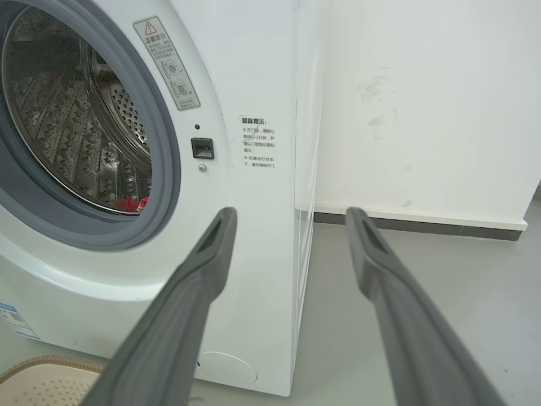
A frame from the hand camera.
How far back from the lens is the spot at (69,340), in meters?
0.563 meters

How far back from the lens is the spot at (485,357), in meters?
0.552 meters

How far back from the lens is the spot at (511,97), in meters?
0.687 meters

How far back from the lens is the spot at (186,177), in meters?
0.319 meters

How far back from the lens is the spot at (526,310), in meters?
0.647 meters

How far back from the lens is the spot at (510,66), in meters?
0.655 meters

